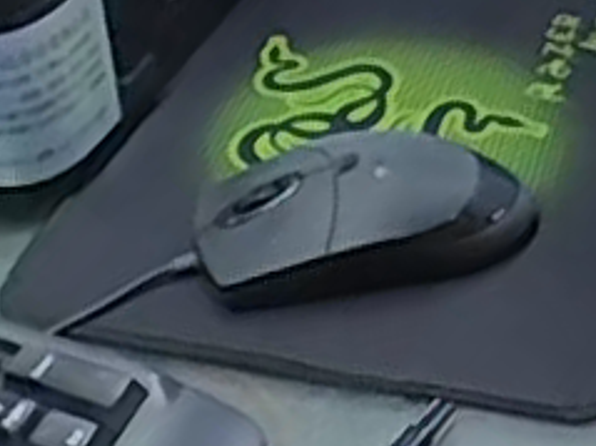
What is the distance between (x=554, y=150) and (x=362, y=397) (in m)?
0.142

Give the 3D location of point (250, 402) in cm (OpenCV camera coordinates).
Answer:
(-1.4, 5.6, 44.2)

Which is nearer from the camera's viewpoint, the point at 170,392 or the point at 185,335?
the point at 170,392

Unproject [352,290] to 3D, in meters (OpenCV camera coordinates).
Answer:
(0.018, 0.022, 0.462)

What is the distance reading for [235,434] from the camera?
41.8 cm

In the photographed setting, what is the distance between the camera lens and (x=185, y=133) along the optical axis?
54.7cm

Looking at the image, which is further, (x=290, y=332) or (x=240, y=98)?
(x=240, y=98)

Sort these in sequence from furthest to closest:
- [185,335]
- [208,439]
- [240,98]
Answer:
[240,98]
[185,335]
[208,439]

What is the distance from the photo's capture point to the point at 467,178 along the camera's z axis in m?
0.479

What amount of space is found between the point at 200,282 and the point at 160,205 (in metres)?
0.050

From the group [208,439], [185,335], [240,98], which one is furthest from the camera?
[240,98]

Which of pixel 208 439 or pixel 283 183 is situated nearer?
pixel 208 439

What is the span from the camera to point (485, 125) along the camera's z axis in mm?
542

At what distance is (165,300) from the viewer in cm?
46.9

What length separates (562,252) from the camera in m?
0.483

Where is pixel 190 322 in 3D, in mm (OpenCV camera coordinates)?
(-34, 32, 461)

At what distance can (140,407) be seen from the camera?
16.17 inches

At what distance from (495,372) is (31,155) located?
18.0 centimetres

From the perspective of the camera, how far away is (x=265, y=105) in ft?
1.839

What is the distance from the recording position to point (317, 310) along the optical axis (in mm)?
459

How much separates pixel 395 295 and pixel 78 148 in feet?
0.433

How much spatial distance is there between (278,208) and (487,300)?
7.5 cm

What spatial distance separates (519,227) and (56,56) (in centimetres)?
16.9
